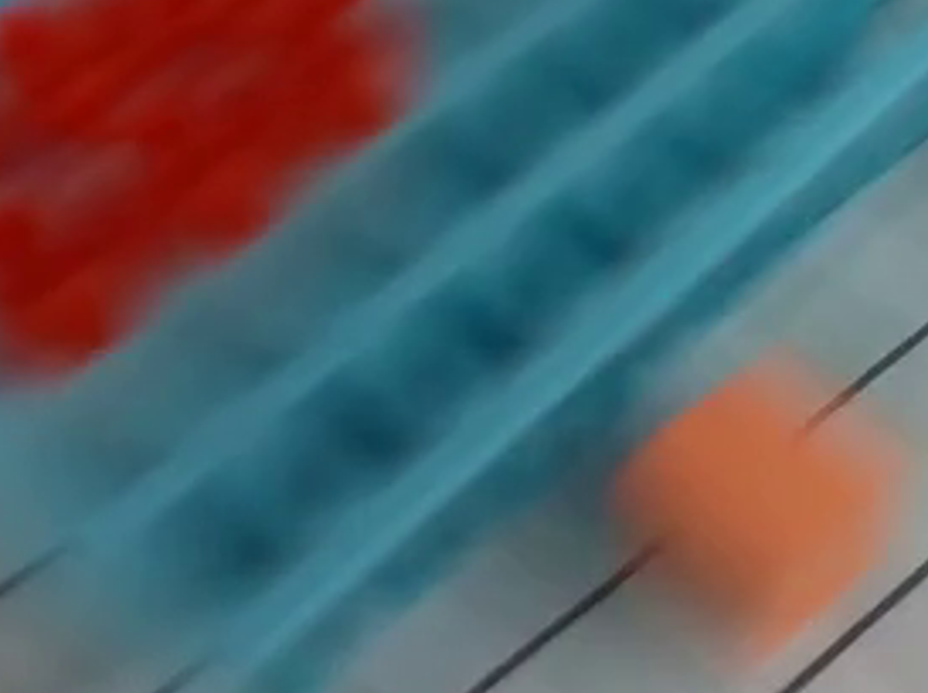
check: width of the small orange cube < 20 mm? Answer yes or no. No.
What distance is the small orange cube from the camera at? 377 mm.
